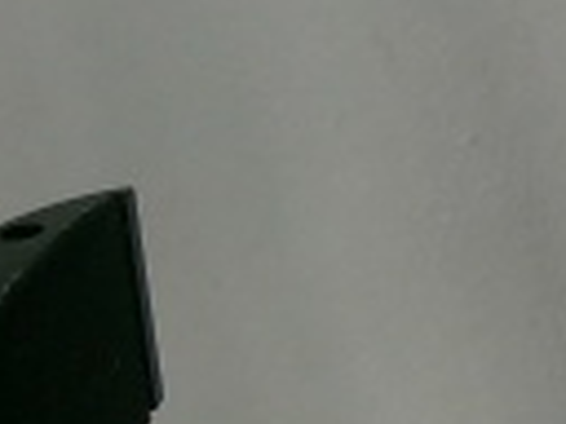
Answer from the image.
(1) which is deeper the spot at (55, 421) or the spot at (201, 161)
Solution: the spot at (201, 161)
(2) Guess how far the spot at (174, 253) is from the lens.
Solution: 24.0 centimetres
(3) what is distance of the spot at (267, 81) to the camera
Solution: 23.6 centimetres
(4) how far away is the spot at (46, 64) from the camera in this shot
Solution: 24.7 centimetres
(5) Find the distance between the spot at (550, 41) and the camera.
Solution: 22.2 centimetres
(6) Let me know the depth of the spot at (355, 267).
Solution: 23.1 centimetres
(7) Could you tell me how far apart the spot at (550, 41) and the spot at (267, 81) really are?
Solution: 6.9 centimetres
